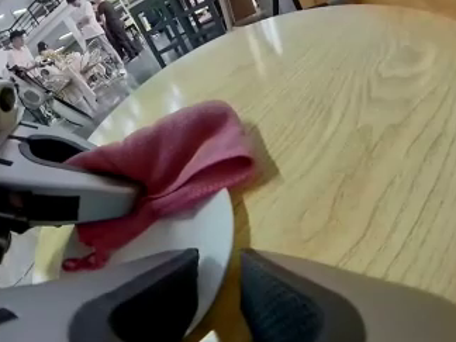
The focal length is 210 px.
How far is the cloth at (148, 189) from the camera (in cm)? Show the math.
Actual span ≈ 6.4 cm
Opposite edges: (121, 142), (164, 216)
Apparent span = √((164 − 121)² + (216 − 142)²) = 86 px
Distance = focal length × actual span / apparent span = 210 × 6.4 / 86 = 15.6 cm
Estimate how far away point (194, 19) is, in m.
2.40
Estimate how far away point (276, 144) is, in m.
0.16
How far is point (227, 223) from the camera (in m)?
0.12
